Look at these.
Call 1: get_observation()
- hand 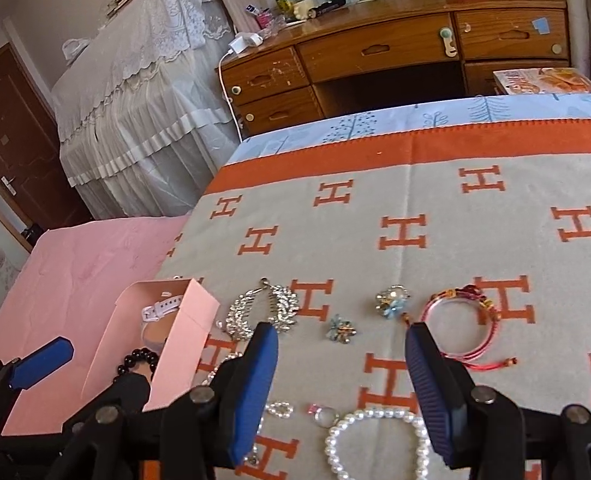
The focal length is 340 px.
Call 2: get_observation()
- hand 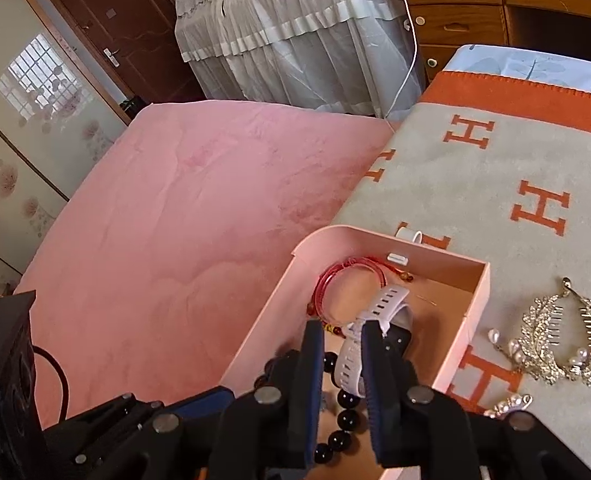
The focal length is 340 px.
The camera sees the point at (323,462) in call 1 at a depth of 20.1 cm.
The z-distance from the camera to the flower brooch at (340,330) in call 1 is 26.8 cm.
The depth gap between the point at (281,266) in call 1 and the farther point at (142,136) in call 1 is 102.1 cm.
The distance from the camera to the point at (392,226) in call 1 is 32.2 cm.
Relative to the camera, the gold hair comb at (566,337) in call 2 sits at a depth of 15.3 cm.
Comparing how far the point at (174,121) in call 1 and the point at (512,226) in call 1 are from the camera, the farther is the point at (174,121) in call 1.
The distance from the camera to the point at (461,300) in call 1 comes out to 23.7 cm.
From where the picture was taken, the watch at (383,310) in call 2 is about 17.9 cm away.
